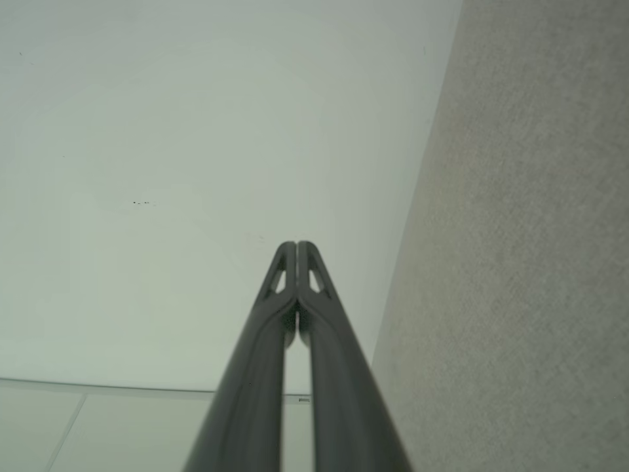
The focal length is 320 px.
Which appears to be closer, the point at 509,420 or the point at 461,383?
the point at 509,420

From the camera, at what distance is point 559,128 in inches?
6.46

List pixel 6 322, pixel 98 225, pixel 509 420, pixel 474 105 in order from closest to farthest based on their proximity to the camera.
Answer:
pixel 509 420, pixel 474 105, pixel 98 225, pixel 6 322

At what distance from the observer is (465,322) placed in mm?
252

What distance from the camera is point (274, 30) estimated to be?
47.2 centimetres

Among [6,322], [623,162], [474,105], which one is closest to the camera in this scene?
[623,162]

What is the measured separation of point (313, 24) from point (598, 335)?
0.502 m

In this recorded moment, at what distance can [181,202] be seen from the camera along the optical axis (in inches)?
24.78

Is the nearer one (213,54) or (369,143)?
(213,54)

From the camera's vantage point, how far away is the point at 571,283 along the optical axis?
158 millimetres

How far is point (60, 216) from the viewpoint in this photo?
61.9 centimetres

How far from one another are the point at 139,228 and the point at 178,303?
0.200 meters

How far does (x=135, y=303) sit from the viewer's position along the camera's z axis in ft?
2.406

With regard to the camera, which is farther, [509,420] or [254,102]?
[254,102]

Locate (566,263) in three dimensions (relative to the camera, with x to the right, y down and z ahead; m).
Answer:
(0.123, 0.014, 0.161)

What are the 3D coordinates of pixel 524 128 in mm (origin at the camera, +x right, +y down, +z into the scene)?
(122, -63, 189)

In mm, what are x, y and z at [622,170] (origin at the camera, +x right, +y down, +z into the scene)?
(127, -27, 133)

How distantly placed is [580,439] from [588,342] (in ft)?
0.159

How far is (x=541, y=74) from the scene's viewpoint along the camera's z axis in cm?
17.6

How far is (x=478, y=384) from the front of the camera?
233mm

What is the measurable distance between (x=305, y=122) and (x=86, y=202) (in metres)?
0.467

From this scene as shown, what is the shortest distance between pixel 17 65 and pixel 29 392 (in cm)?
80.0

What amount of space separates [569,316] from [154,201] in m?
0.652
